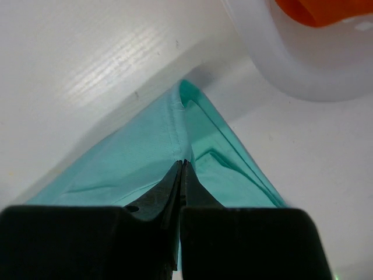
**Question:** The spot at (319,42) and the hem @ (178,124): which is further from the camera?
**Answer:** hem @ (178,124)

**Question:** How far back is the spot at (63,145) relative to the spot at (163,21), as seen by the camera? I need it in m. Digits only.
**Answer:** 0.073

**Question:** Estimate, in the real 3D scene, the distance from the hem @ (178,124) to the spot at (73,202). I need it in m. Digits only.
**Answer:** 0.187

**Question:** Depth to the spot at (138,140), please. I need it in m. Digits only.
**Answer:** 0.238

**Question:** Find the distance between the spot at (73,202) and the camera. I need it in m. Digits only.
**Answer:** 0.297

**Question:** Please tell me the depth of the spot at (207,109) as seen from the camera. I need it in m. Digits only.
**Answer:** 0.219

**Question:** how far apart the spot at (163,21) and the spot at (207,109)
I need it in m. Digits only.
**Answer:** 0.085

